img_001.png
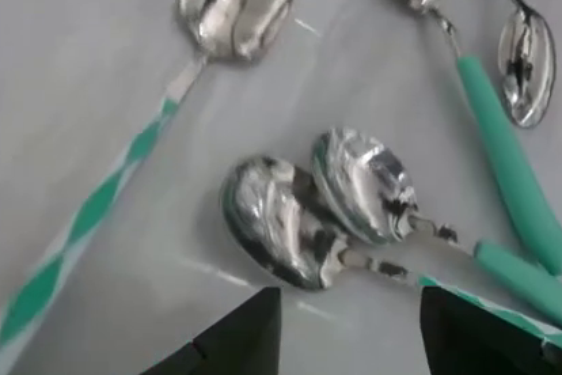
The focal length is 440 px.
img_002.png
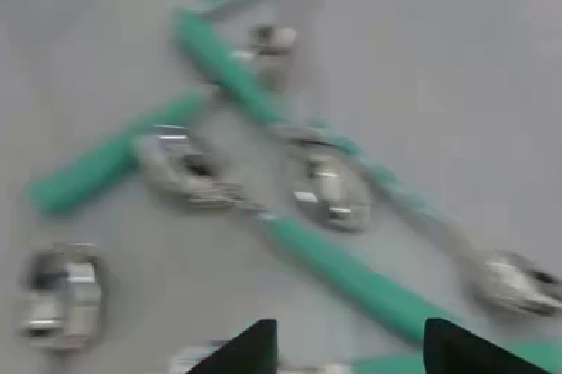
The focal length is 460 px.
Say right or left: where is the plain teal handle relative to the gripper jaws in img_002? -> left
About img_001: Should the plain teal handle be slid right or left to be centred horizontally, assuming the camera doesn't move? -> left
